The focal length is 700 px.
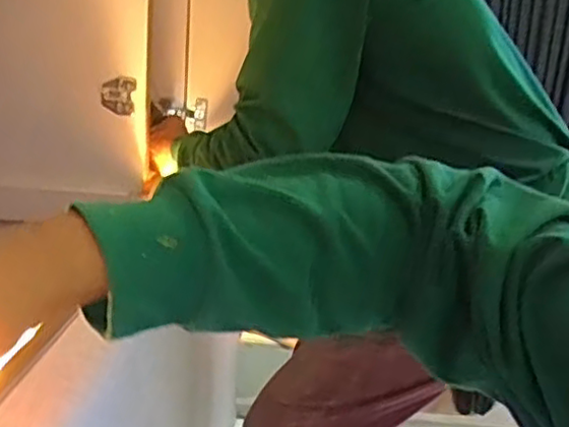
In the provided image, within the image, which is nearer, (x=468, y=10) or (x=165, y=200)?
(x=165, y=200)

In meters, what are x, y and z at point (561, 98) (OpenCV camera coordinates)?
(0.843, -0.351, 2.160)

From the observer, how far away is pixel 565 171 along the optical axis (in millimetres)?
895

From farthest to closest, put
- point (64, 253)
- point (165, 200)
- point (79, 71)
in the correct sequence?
point (79, 71)
point (165, 200)
point (64, 253)

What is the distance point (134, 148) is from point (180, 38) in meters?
0.370

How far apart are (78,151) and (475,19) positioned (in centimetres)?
59.6

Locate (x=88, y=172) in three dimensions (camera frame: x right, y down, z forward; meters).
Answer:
(-0.302, -0.063, 1.065)

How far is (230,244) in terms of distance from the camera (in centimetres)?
33.5

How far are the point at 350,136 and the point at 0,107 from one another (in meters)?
0.513

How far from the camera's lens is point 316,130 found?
87.9 cm

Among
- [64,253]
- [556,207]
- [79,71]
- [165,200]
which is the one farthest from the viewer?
[79,71]

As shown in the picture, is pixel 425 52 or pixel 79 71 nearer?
pixel 425 52

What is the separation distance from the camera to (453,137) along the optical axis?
88.3 centimetres

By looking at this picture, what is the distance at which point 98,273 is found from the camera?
1.012 feet

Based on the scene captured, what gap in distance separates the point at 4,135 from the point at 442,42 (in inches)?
25.08

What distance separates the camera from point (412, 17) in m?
0.877

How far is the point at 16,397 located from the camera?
0.415 meters

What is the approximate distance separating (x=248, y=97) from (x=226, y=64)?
1.491 ft

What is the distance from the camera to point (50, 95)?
3.327ft

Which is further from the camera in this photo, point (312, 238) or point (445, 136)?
point (445, 136)

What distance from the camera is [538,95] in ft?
3.239

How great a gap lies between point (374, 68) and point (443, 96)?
10.7 cm

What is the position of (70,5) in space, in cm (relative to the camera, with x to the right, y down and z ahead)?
(-29.1, -28.3, 93.8)
